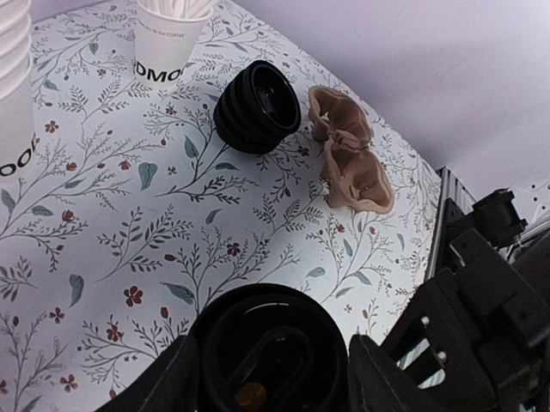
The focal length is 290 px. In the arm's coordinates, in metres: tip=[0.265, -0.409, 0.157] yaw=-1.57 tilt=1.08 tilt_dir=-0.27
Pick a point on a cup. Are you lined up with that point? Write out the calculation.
Cup: pixel (165, 38)
Spot straight below the gripper: (270, 350)
Error right in the picture ≈ -0.093 m
Error up in the picture ≈ 0.280 m
Picture right, in the arm's axes = (cos(yaw), sin(yaw)) = (cos(-1.57), sin(-1.57)) = (0.001, -1.000)
Picture up, in the arm's axes = (-sin(yaw), cos(yaw)) = (1.000, 0.001)
Move = error right × picture right + error up × picture up = -0.093 × (0.001, -1.000) + 0.280 × (1.000, 0.001) = (0.280, 0.093) m
Goal = tip + move = (0.265, -0.409) + (0.280, 0.093) = (0.545, -0.316) m
Distance to move = √(0.280² + 0.093²) = 0.295 m
Lined up (within 0.02 m)? 0.295 ≥ 0.02, so no
